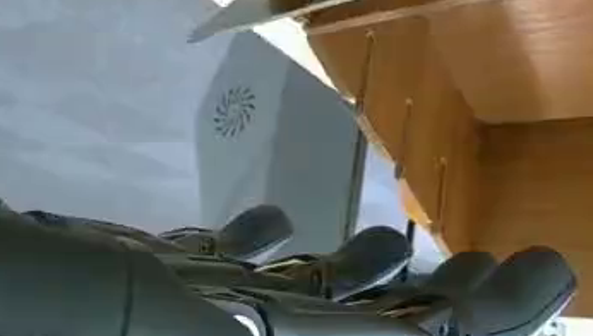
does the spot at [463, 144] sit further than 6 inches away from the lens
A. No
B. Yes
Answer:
B.
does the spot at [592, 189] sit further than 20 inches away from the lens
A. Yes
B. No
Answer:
B.
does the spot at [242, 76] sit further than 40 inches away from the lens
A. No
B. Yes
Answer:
B.
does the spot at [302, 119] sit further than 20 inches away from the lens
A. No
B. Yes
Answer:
B.
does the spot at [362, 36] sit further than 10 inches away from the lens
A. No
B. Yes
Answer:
A.
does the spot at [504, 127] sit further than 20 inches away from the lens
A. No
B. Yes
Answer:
A.
